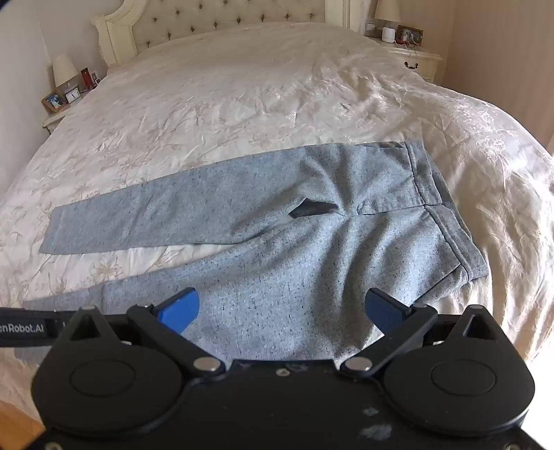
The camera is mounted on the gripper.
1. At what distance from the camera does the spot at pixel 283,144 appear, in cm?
Around 44.3cm.
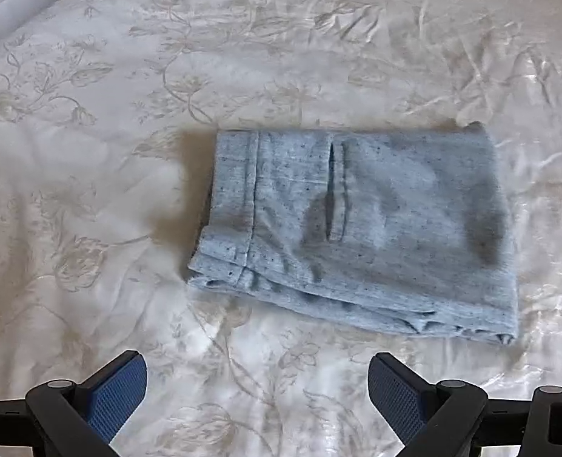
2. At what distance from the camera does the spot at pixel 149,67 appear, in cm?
Around 54.9cm.
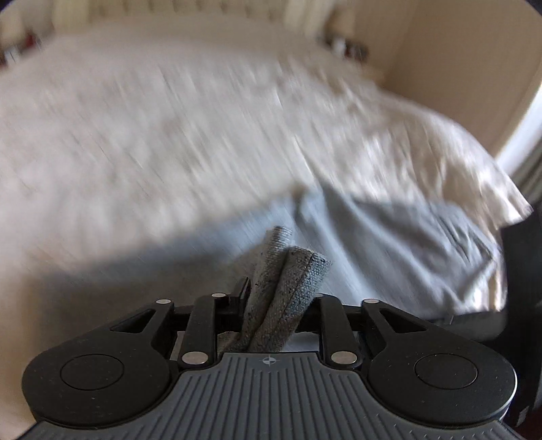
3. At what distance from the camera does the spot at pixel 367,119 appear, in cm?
Around 59.2cm.
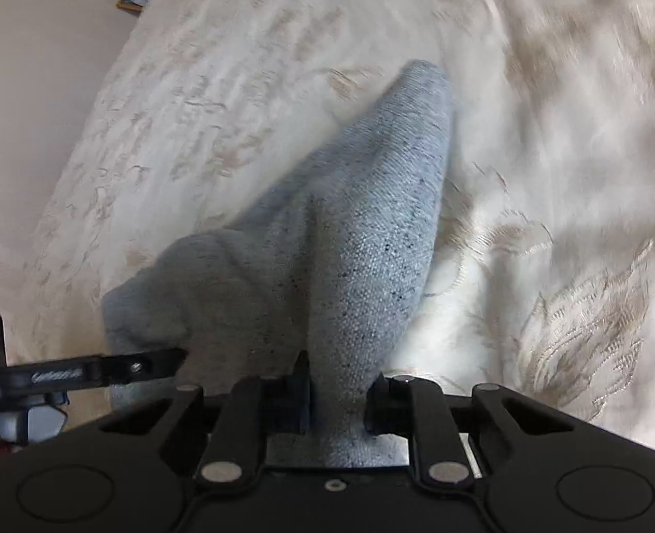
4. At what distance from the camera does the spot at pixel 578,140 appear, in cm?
Around 13.3cm.
